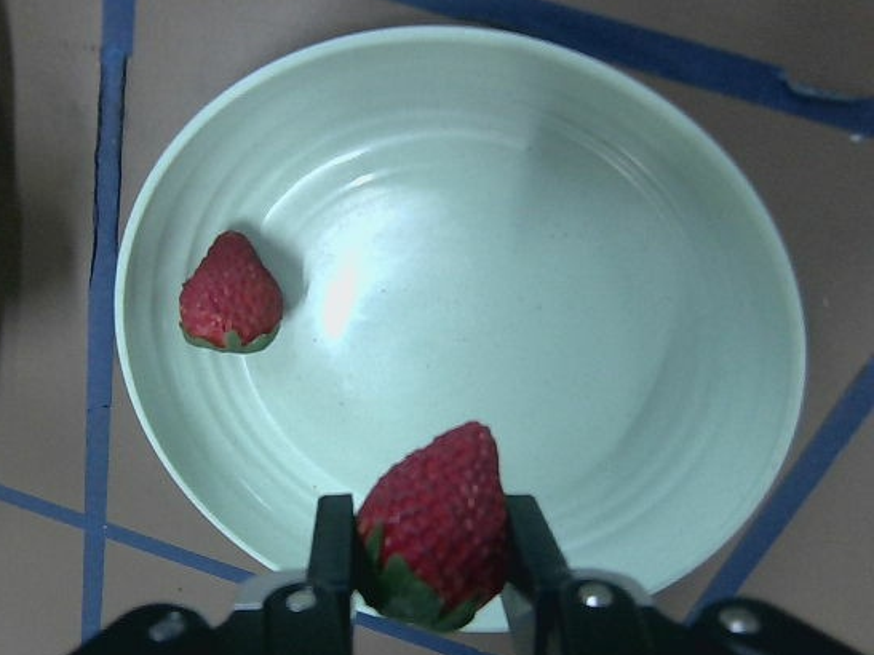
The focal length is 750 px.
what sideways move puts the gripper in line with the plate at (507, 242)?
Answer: Right by 2.4 centimetres.
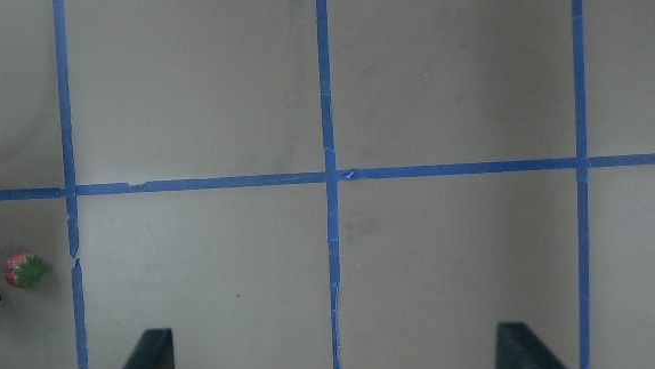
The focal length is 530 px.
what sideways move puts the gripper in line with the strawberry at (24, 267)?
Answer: Left by 25.2 centimetres.
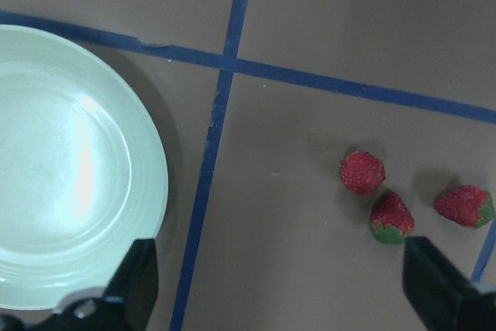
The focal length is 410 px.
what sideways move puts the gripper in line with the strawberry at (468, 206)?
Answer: Right by 14.3 centimetres.
